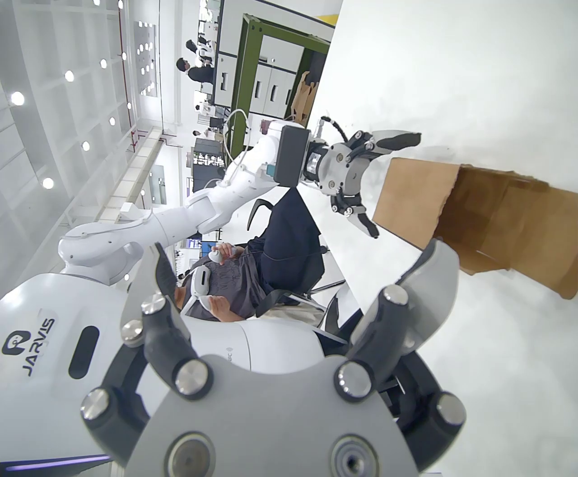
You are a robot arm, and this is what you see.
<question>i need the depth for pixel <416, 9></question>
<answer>28 cm</answer>
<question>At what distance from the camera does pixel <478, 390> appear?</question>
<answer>21 cm</answer>
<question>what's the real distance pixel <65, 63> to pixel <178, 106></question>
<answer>271 cm</answer>
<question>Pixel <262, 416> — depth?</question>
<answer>5 cm</answer>
